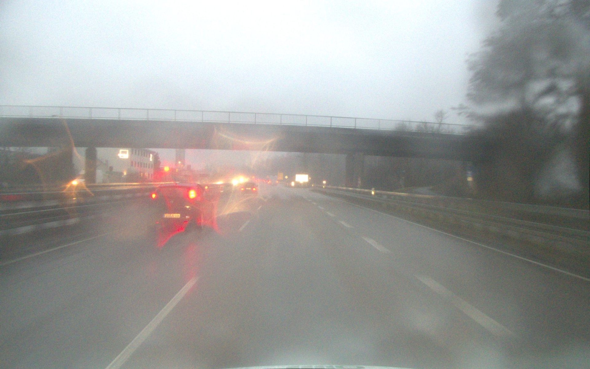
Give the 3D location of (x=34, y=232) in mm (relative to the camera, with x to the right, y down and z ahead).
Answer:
(-7214, 1326, 13473)

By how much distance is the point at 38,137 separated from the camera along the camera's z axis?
45703 mm

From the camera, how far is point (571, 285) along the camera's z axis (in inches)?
317

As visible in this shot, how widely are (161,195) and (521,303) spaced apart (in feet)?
31.7

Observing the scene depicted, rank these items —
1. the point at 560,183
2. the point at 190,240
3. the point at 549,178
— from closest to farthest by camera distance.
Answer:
the point at 190,240 < the point at 560,183 < the point at 549,178

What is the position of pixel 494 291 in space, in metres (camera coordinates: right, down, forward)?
(2.86, 1.53, 7.29)

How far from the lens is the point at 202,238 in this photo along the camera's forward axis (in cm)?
1330

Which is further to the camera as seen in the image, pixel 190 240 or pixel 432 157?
pixel 432 157

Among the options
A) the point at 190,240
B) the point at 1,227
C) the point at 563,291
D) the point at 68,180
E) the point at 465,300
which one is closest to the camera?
the point at 465,300

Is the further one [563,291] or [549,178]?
[549,178]

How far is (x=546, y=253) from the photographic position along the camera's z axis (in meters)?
11.8

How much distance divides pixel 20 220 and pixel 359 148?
42.1 m

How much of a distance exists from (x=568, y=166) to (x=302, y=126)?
26.9 meters

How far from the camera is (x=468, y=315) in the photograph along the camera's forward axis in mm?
5918

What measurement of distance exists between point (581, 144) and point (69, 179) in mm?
41986

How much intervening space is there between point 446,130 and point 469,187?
19.1 feet

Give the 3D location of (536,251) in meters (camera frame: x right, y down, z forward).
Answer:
(5.83, 1.64, 12.24)

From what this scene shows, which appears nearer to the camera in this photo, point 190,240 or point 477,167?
point 190,240

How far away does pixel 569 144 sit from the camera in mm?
23731

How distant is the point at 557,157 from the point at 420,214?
8574 mm

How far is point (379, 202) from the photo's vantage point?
34.8 meters

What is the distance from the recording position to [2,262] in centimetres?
923

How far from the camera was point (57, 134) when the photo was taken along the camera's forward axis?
4596cm
